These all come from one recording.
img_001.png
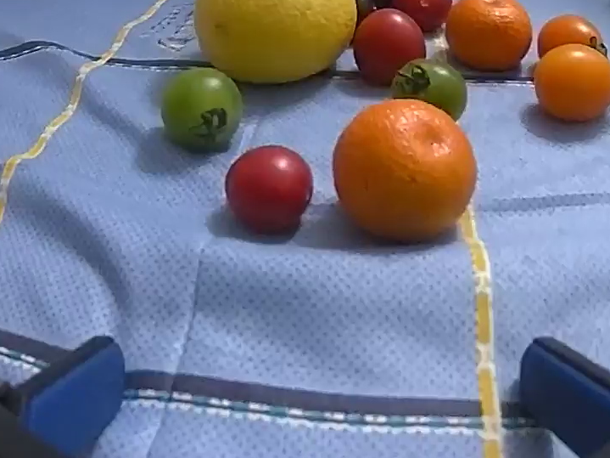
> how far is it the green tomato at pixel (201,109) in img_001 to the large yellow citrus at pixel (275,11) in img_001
5.1 cm
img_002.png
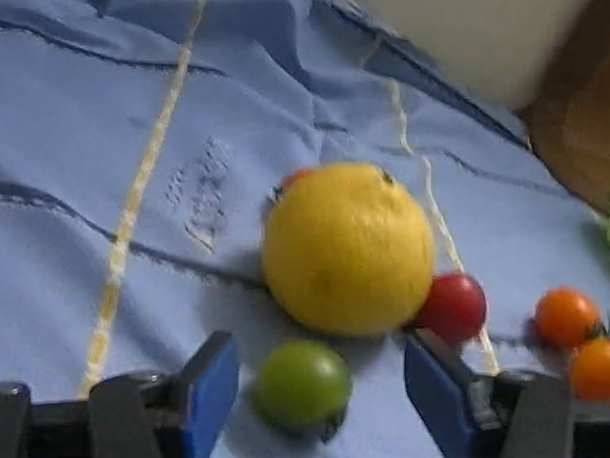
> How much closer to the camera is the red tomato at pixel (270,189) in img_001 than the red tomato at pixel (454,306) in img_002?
6.3 cm
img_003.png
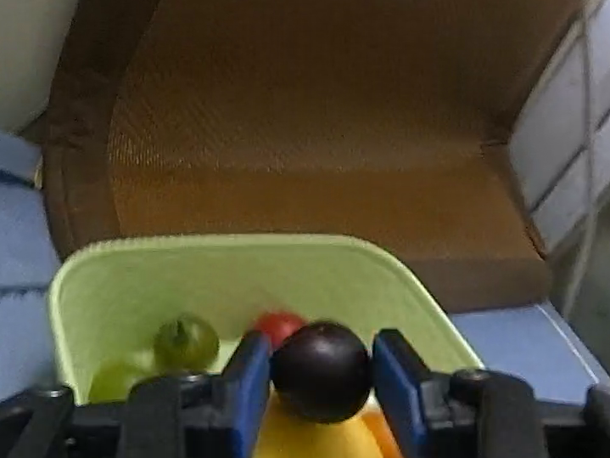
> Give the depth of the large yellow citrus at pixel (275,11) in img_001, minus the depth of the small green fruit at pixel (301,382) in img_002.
4.8 cm
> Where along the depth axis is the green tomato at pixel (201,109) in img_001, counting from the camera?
21.1 cm
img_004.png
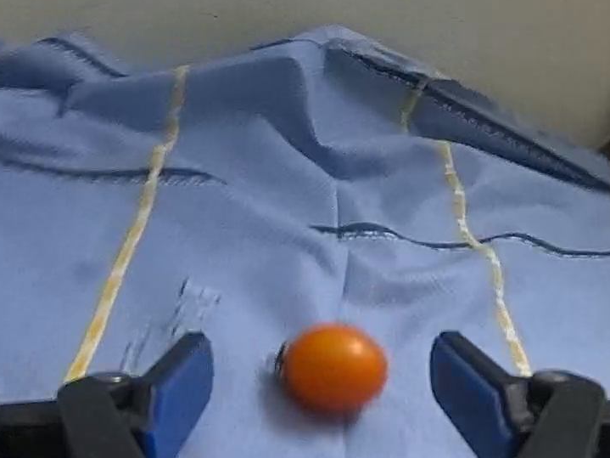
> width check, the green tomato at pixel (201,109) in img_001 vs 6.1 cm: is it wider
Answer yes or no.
No
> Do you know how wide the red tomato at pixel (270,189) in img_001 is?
2.6 cm
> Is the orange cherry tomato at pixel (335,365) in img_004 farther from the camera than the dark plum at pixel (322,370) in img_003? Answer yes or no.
Yes
